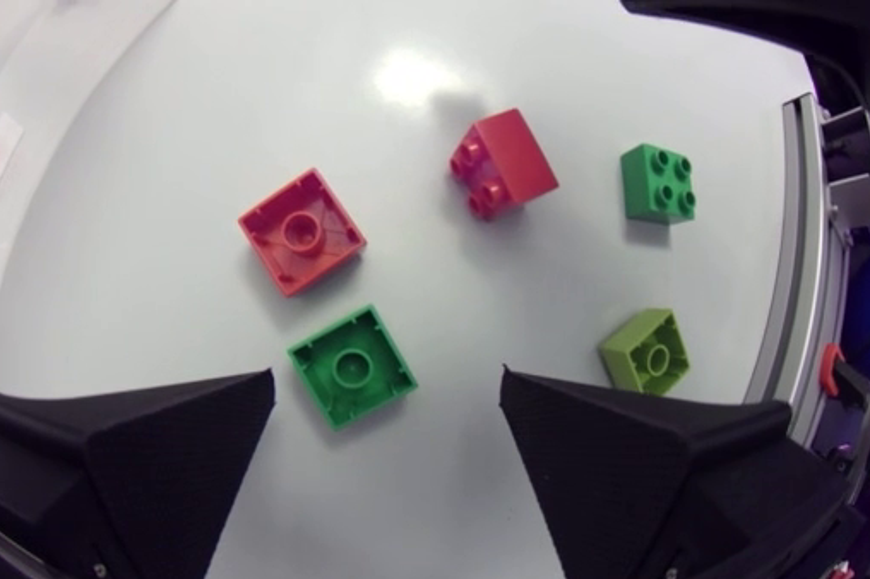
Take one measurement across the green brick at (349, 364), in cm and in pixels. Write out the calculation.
Actual size: about 3.1 cm
Opposite edges: (329, 328), (374, 409)
Size in pixels = sqrt((374 - 329)^2 + (409 - 328)^2) = 93 px
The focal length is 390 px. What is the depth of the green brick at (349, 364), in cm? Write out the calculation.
Depth = focal length * actual size / size in pixels = 390 * 3.1 / 93 = 13.0 cm
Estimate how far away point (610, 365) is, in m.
0.144
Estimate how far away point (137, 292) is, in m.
0.140
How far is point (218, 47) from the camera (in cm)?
14.6
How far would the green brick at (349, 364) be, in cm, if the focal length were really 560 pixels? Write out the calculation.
Depth = focal length * actual size / size in pixels = 560 * 3.1 / 93 = 18.7 cm
